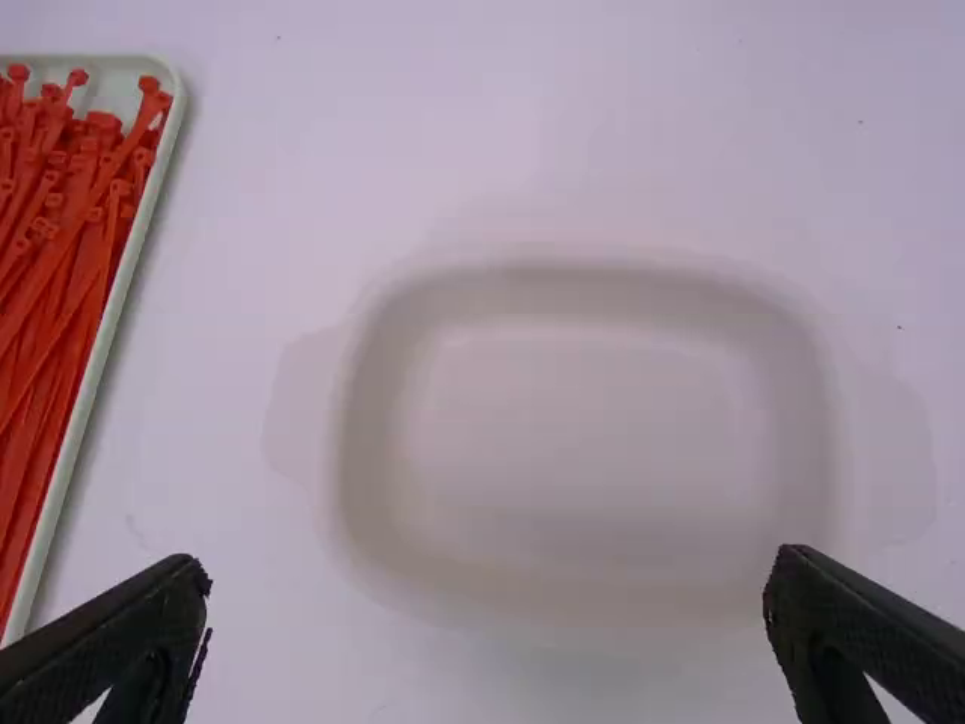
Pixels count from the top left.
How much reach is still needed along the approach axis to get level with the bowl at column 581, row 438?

5.7 inches in the pointing direction.

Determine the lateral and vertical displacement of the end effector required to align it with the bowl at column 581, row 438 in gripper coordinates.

Move 1.6 inches to the right and 2.6 inches down.

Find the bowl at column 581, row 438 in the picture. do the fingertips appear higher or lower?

The fingertips are lower in the picture.

